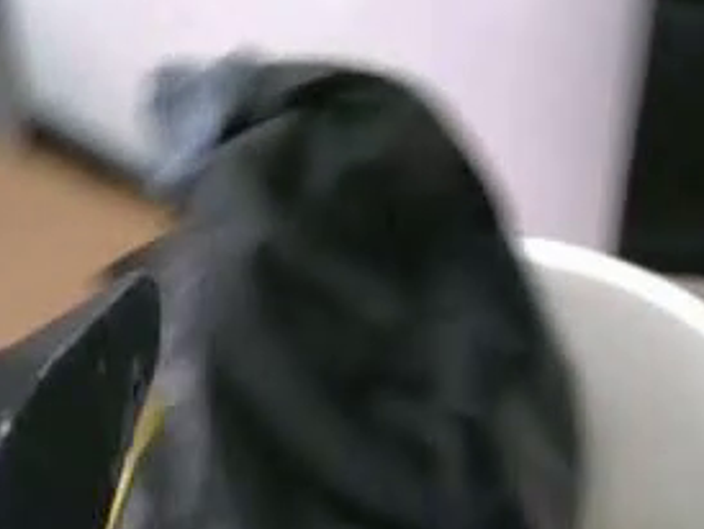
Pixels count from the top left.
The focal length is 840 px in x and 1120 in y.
Q1. Looking at this photo, what's the depth of the surface at (702, 106)?
Options: 390mm | 548mm
A1. 390mm

Q2. Looking at this photo, what's the depth of the surface at (587, 345)?
Options: 333mm | 515mm
A2. 333mm

Q3. Looking at this photo, what's the depth of the surface at (648, 114)?
Options: 219mm | 408mm
A3. 408mm

Q4. Looking at this photo, what's the depth of the surface at (656, 391)?
Options: 633mm | 325mm
A4. 325mm

